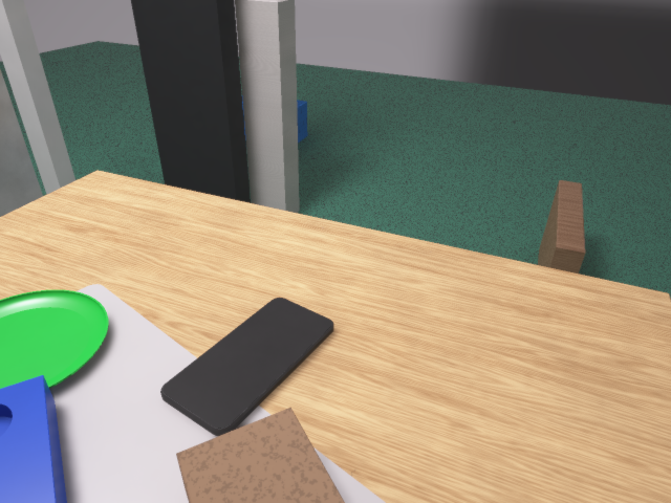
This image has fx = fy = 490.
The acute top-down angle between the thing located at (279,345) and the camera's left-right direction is 56 deg.
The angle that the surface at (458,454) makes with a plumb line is 90 deg.
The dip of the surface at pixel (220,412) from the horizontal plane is 0 deg.
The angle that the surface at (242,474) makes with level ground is 0 deg.
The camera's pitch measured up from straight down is 57 deg.
